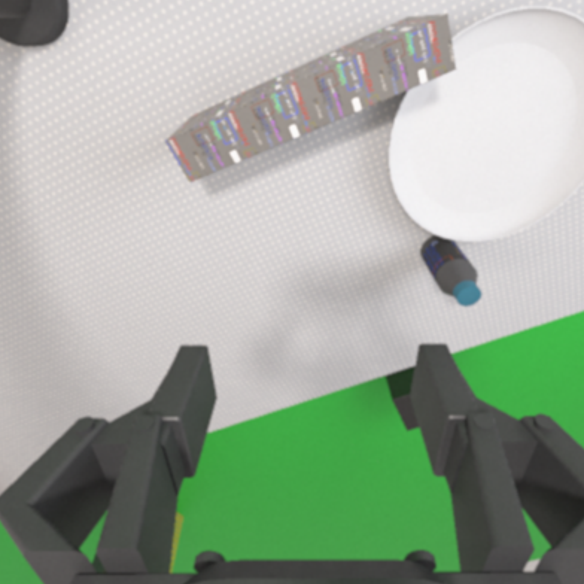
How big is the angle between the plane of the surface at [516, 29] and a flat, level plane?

Approximately 22 deg

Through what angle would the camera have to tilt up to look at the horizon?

Approximately 54 deg

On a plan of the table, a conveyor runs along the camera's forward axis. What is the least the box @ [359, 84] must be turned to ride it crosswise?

Approximately 23 deg

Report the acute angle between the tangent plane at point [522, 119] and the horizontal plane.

Approximately 0 deg

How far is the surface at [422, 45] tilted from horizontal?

Approximately 0 deg

